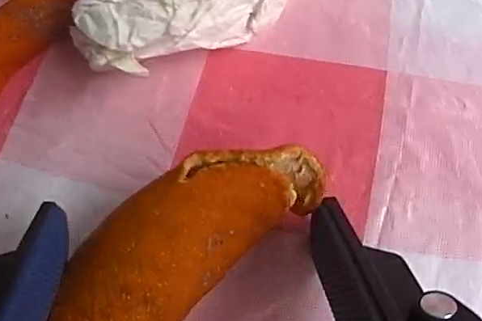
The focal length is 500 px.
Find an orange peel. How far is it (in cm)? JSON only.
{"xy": [172, 265], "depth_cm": 10.1}
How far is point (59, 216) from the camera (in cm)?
11.0
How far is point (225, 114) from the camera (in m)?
0.143
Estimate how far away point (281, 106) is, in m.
0.141
